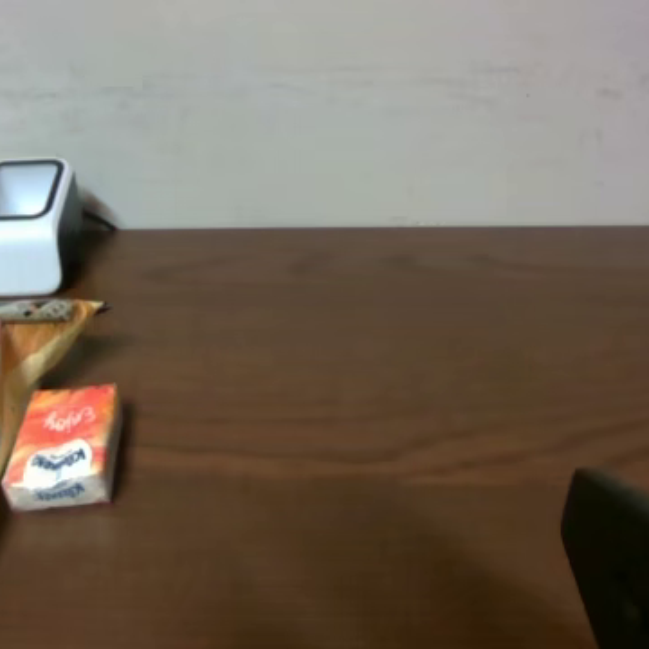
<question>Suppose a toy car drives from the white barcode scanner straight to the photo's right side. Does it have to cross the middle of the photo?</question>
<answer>yes</answer>
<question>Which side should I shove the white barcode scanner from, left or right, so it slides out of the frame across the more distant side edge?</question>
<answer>left</answer>
